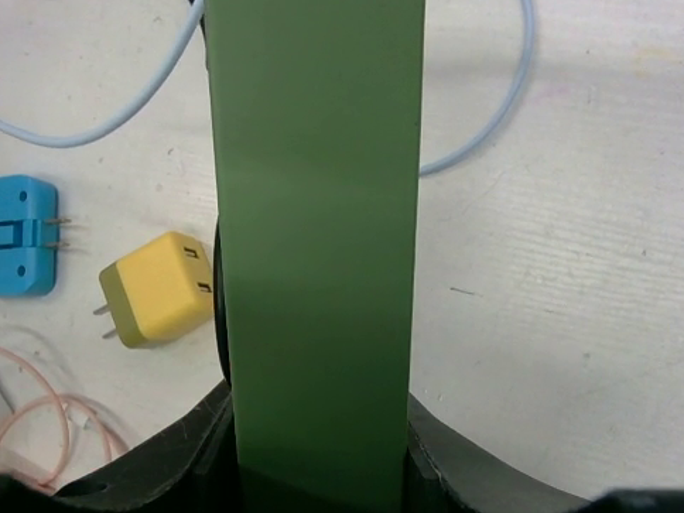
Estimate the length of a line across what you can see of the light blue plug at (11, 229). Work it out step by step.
Real span ~ 6.4 cm
Edge pixels: (11, 175), (11, 296)
Span in pixels = 296 - 175 = 121 px
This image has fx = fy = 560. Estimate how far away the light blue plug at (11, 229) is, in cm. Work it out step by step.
Depth = focal length * real span / span in pixels = 560 * 6.4 / 121 = 29.6 cm
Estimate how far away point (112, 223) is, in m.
0.289
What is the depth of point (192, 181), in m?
0.272
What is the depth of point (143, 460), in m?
0.088
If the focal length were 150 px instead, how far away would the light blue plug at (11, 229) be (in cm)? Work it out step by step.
Depth = focal length * real span / span in pixels = 150 * 6.4 / 121 = 7.9 cm
